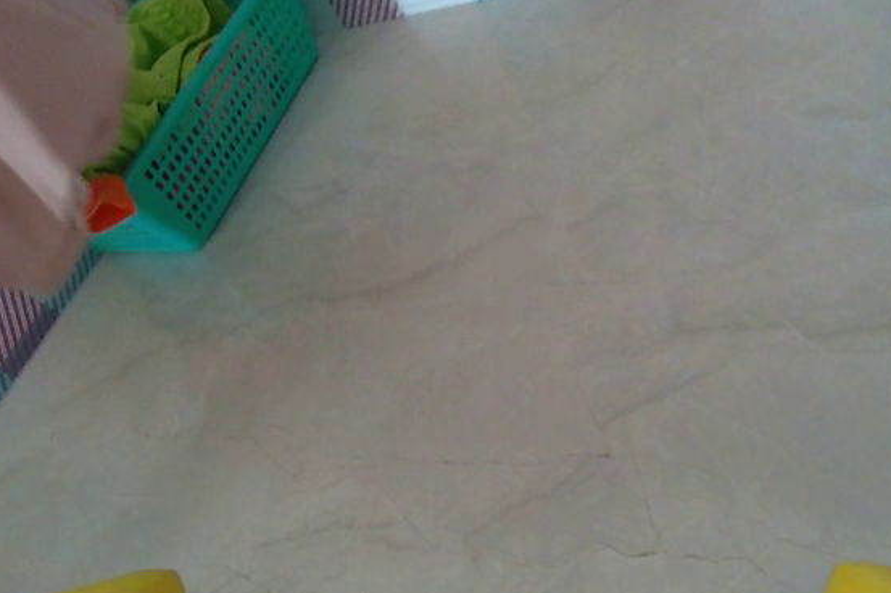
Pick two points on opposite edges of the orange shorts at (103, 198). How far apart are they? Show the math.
True size: about 4.1 cm
Opposite edges: (95, 177), (115, 225)
Size in pixels = sqrt((115 - 95)^2 + (225 - 177)^2) = 52 px
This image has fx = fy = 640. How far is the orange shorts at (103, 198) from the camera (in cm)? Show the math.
Distance from the camera = focal length * true size / size in pixels = 640 * 4.1 / 52 = 50.5 cm
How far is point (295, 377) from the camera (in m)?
0.462
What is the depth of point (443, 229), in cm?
47.1
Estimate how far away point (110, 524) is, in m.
0.470
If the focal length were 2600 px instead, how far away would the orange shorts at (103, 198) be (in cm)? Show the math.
Distance from the camera = focal length * true size / size in pixels = 2600 * 4.1 / 52 = 205.0 cm
